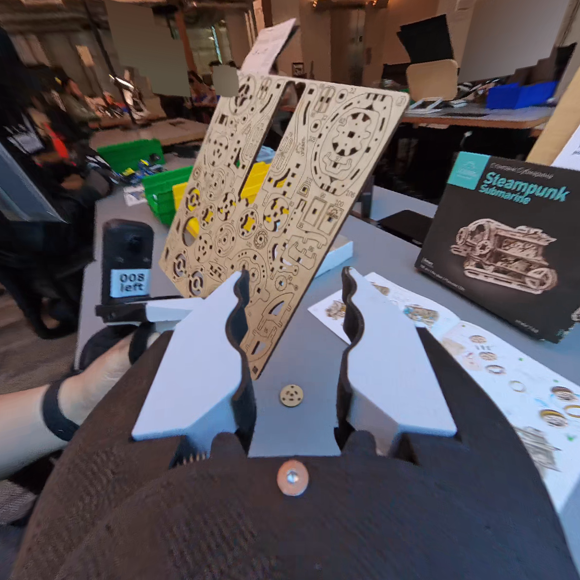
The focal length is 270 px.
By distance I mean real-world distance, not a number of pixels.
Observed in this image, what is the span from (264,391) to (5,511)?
1269mm

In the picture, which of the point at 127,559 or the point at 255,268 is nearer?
the point at 127,559

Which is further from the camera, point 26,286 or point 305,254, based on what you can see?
point 26,286

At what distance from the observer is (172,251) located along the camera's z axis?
0.812ft

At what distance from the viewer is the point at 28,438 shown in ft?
0.876

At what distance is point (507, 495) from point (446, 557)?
0.066 ft

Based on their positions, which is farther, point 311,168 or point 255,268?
point 255,268

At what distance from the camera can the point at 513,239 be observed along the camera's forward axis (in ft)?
1.007

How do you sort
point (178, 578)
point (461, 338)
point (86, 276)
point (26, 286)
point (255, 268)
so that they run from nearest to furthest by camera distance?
point (178, 578), point (255, 268), point (461, 338), point (86, 276), point (26, 286)

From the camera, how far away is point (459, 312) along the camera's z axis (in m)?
0.357

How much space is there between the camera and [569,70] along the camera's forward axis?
296.5 cm

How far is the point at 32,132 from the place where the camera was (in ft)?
3.410

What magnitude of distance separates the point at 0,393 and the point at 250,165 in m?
1.801

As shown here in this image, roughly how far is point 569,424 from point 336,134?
325mm

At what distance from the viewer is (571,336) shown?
30.6cm

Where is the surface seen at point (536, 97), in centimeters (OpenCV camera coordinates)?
(141.1, -110.2, 149.2)

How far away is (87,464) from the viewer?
0.057 meters

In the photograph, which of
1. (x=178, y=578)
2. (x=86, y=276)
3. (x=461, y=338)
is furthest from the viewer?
(x=86, y=276)

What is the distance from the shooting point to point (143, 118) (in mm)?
3480

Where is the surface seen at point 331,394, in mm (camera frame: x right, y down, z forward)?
(47, 116, 293)

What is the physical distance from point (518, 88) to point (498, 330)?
1876mm

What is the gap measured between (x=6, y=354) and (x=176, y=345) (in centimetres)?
205.8

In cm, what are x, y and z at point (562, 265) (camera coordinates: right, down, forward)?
(28.7, -2.6, 27.2)
